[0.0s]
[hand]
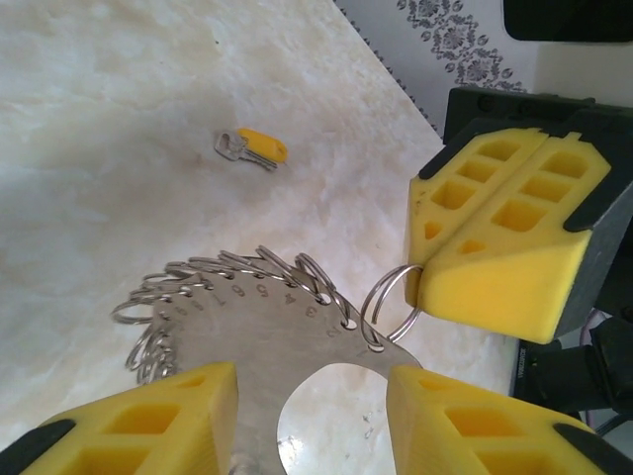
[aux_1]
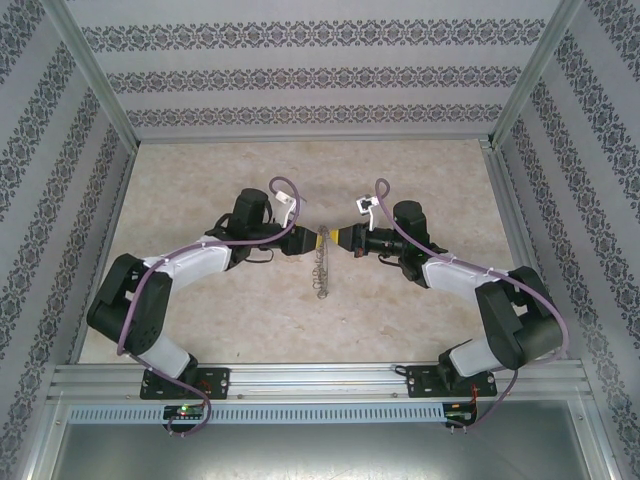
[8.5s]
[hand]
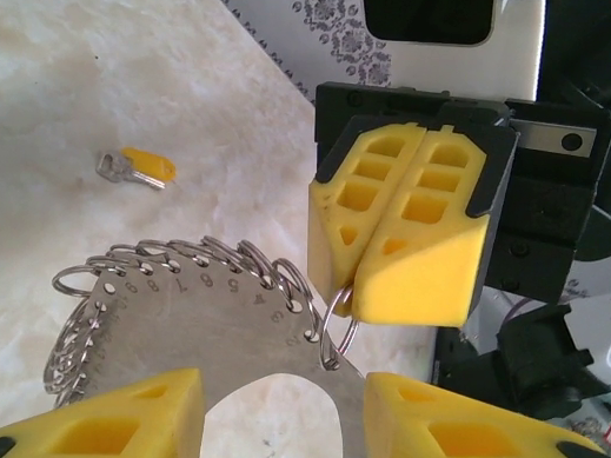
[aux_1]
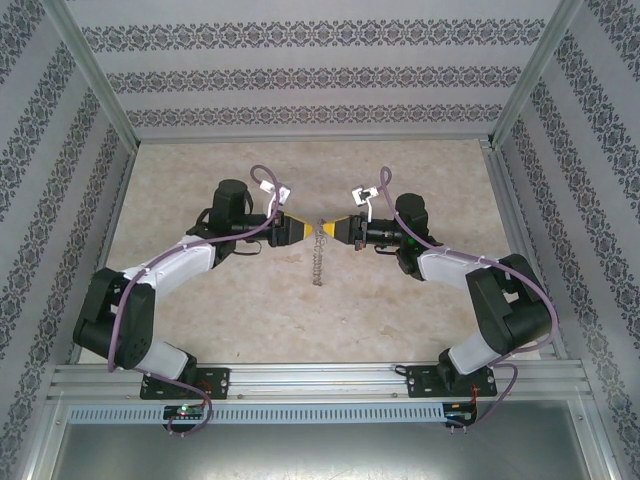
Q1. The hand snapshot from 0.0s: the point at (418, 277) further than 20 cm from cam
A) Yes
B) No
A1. B)

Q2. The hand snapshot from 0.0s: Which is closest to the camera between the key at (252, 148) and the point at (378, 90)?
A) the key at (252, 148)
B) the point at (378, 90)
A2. A)

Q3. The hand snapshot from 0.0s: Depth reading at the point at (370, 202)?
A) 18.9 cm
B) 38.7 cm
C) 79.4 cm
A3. B)

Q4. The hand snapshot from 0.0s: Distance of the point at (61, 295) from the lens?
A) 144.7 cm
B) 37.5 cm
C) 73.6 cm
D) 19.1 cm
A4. D)

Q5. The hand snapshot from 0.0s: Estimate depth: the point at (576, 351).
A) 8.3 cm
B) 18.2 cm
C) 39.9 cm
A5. C)

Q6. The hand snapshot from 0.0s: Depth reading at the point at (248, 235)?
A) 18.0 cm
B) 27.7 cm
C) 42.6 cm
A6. B)

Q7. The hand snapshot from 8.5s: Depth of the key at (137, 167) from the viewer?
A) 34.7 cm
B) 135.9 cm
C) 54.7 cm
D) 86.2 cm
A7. A)

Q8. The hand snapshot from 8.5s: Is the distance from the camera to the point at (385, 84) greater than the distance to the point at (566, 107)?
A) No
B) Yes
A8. B)

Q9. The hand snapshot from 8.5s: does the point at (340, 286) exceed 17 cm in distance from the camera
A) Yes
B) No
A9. B)

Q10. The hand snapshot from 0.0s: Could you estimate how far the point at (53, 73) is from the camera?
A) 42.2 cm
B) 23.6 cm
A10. B)

